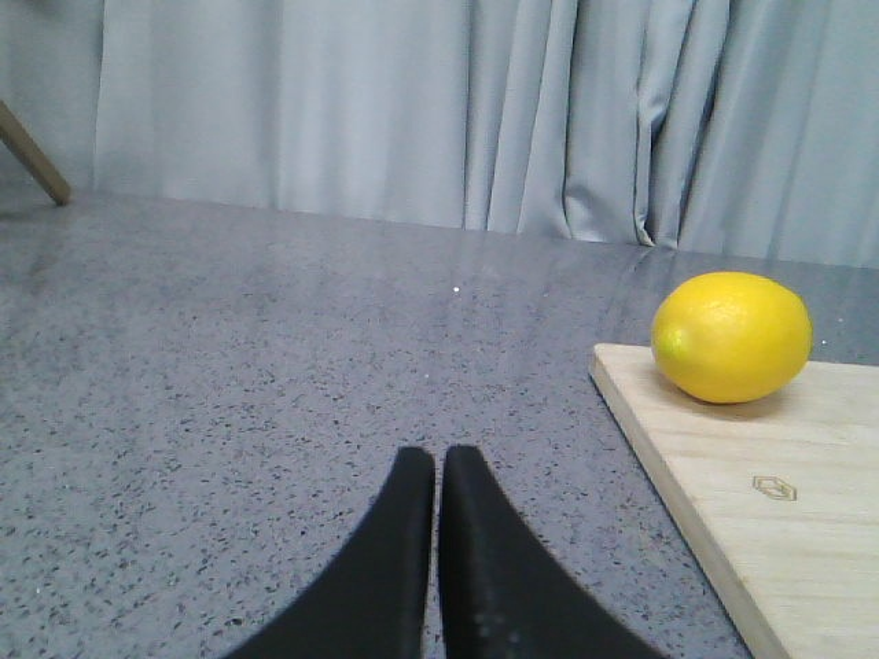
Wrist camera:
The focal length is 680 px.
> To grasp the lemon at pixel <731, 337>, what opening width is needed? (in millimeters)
74 millimeters.
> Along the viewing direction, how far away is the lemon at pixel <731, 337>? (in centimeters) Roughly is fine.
31 centimeters.
